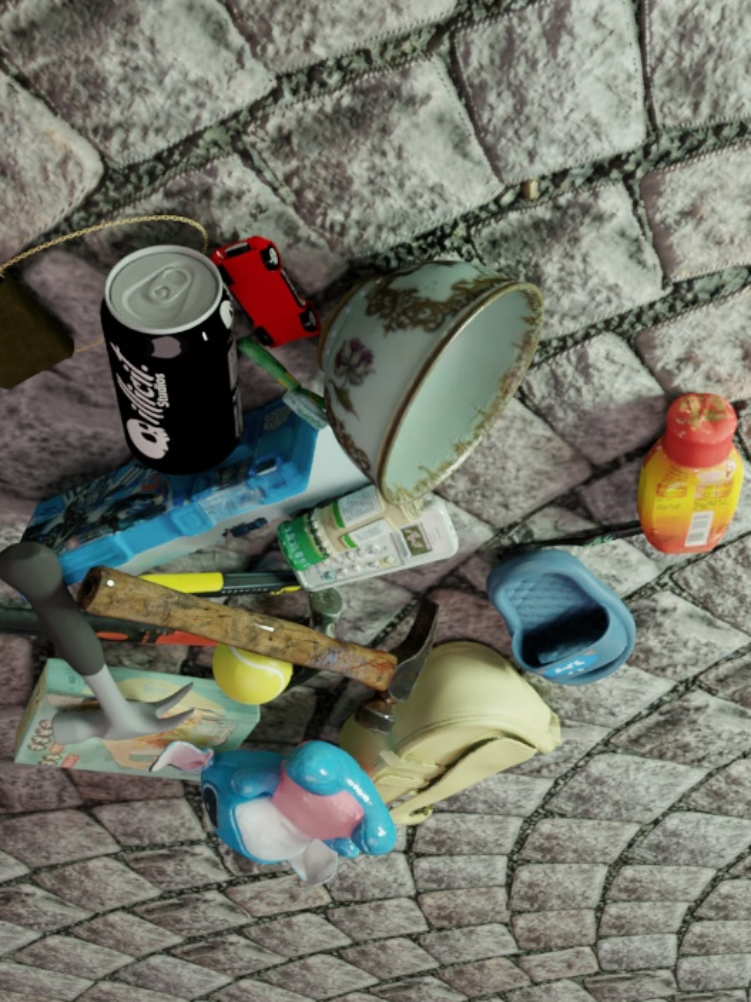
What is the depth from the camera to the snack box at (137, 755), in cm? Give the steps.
Opposite edges: (26, 709), (246, 738)
True size across the view ≈ 20.4 cm
Size in pixels = √((246 - 26)² + (738 - 709)²) = 222 px
Focal length ≈ 1310 px
Depth = focal length · true size / size in pixels = 1310 · 20.4 / 222 = 120.4 cm
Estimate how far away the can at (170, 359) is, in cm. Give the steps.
Opposite edges: (154, 246), (192, 474)
True size across the view ≈ 14.7 cm
Size in pixels = √((192 - 154)² + (474 - 246)²) = 231 px
Depth = focal length · true size / size in pixels = 1310 · 14.7 / 231 = 83.4 cm
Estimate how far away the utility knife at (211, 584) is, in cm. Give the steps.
Opposite edges: (143, 579), (296, 579)
True size across the view ≈ 12.3 cm
Size in pixels = 296 - 143 = 153 px
Depth = focal length · true size / size in pixels = 1310 · 12.3 / 153 = 105.3 cm
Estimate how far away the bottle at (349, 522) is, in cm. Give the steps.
Opposite edges: (287, 563), (420, 508)
True size across the view ≈ 10.9 cm
Size in pixels = √((420 - 287)² + (563 - 508)²) = 144 px
Depth = focal length · true size / size in pixels = 1310 · 10.9 / 144 = 99.2 cm
